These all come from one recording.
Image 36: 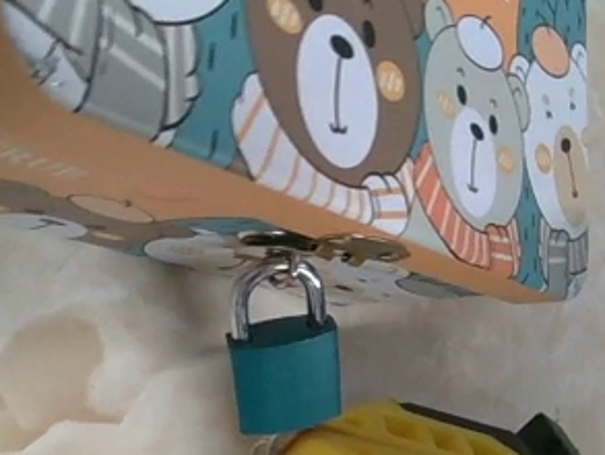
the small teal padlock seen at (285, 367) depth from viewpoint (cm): 17.6
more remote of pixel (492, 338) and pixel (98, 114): pixel (492, 338)
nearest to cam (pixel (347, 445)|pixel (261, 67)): pixel (261, 67)
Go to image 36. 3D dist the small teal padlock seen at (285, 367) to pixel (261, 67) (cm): 7.4
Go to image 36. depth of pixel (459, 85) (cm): 17.5
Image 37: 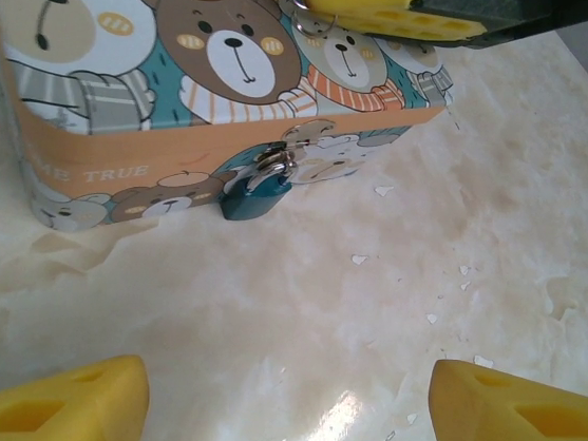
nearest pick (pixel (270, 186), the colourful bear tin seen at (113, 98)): colourful bear tin seen at (113, 98)
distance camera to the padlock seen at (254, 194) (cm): 17.3
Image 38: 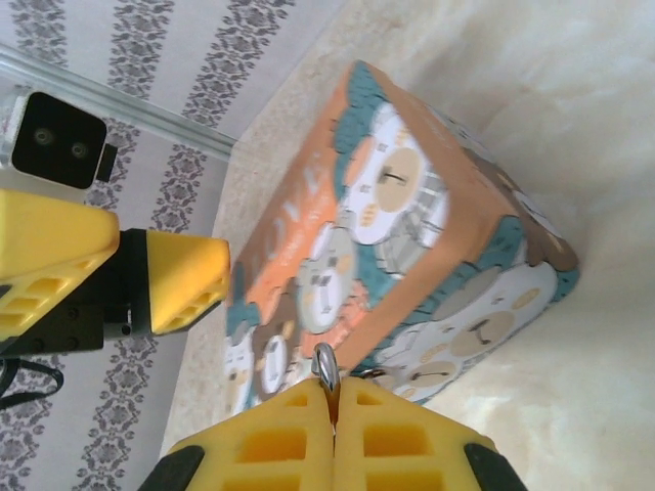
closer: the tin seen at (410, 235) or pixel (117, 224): tin seen at (410, 235)
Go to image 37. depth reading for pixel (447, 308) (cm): 23.9
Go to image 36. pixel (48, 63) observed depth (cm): 9.7
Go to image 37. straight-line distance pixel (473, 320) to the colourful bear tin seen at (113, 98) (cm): 22.6
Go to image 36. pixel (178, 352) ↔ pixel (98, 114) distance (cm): 11.0
